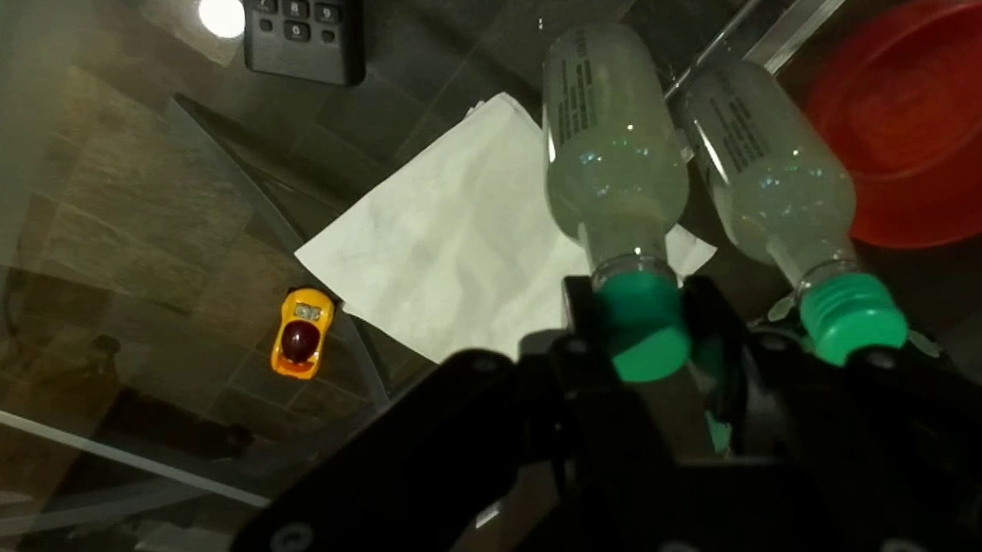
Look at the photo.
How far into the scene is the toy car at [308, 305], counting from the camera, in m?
About 0.375 m from the camera.
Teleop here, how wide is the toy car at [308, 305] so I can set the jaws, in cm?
Maybe 2.7 cm.
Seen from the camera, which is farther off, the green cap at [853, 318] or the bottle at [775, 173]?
My answer is the bottle.
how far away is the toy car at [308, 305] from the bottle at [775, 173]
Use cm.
Approximately 27.0 cm.
